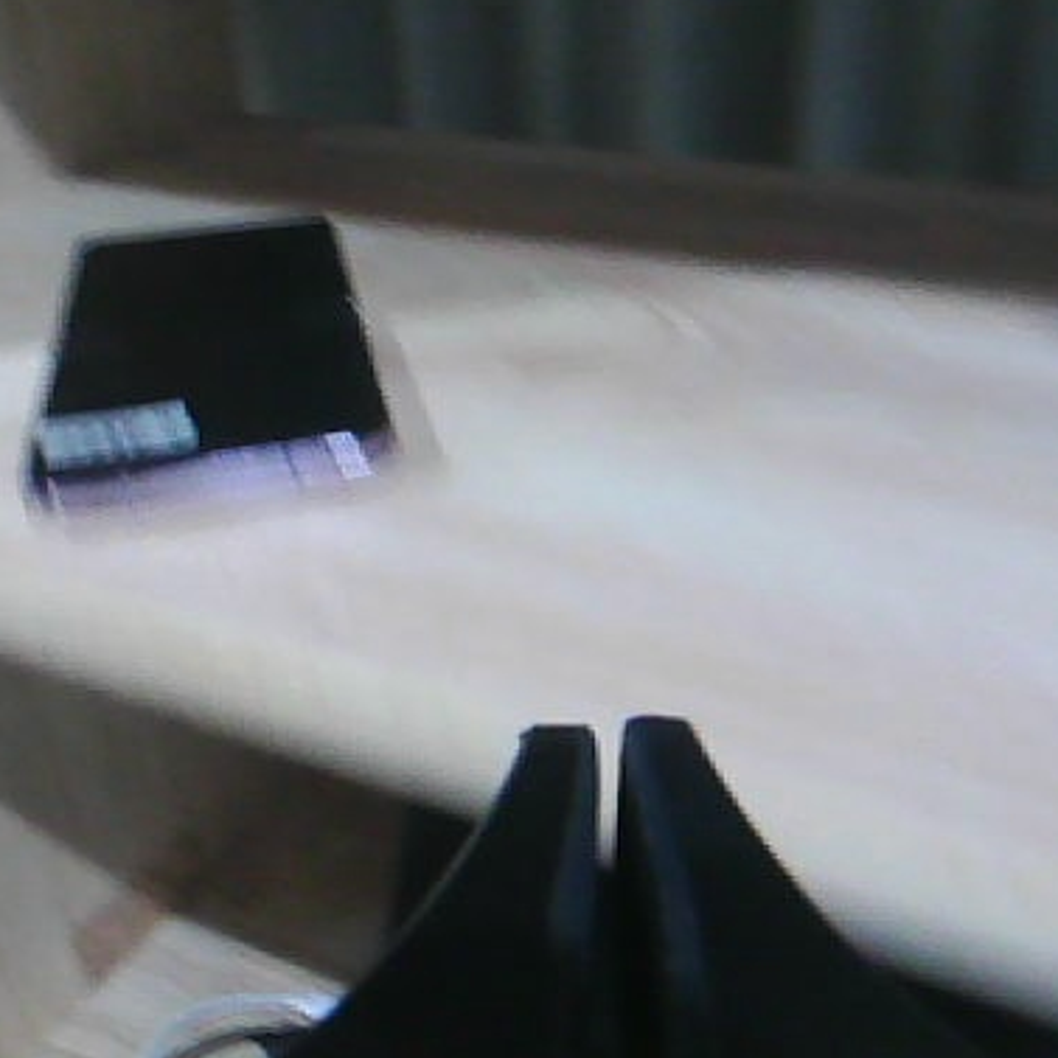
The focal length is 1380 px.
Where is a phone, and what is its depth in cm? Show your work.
Pixel: (225, 346)
Edge pixels: (50, 377), (369, 348)
Span in pixels = sqrt((369 - 50)**2 + (377 - 348)**2) = 320 px
Actual span ~ 7.5 cm
Depth = focal length * actual span / span in pixels = 1380 * 7.5 / 320 = 32.3 cm
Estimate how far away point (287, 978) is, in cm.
60.3
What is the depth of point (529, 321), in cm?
37.7
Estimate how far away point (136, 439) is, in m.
0.30
